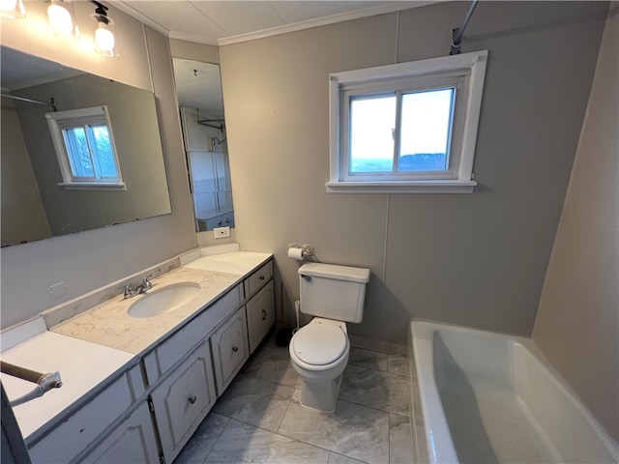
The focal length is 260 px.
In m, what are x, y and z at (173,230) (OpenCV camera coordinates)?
(-0.98, -0.01, 1.89)

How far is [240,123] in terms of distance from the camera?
1978 mm

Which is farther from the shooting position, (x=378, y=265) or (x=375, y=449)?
(x=378, y=265)

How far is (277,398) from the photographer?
170 cm

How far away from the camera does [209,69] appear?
191 cm

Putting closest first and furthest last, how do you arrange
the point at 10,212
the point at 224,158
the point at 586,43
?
the point at 10,212
the point at 586,43
the point at 224,158

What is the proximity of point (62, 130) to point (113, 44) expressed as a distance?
0.54 meters

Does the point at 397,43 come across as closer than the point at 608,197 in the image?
No

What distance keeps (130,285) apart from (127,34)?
1.46 meters

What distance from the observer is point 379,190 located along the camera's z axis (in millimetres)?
1753

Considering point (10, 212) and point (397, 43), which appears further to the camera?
point (397, 43)

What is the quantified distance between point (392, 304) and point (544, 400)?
0.92 metres

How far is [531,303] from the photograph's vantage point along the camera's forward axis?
1.64 m

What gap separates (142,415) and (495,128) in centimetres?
224

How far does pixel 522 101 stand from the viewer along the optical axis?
4.61 feet

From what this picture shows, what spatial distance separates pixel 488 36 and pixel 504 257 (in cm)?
125

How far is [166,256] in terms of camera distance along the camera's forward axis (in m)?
1.84

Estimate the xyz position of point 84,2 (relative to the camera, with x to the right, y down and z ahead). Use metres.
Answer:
(-1.12, -1.14, 1.30)

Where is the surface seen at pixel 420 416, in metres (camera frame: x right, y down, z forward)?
(0.54, 0.91, 1.29)

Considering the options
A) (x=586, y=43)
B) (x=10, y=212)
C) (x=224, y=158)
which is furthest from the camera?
(x=224, y=158)

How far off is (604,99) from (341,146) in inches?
51.3

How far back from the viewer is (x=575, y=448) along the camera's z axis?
1181 mm

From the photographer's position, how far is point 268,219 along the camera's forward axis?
2.11m
